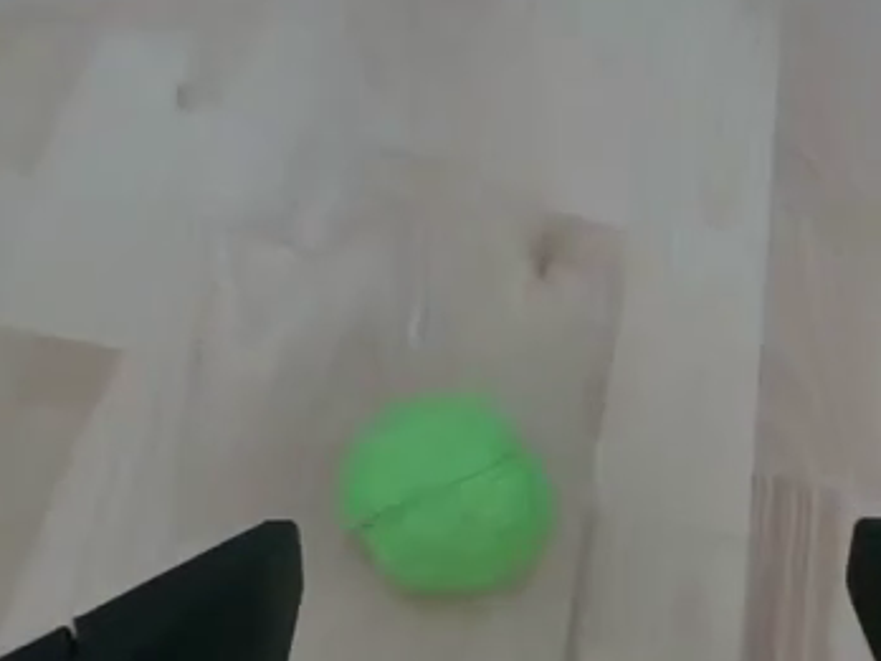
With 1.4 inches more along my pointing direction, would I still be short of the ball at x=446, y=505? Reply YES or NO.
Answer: YES
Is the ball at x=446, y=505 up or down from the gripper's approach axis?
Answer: down
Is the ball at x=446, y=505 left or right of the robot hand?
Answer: left
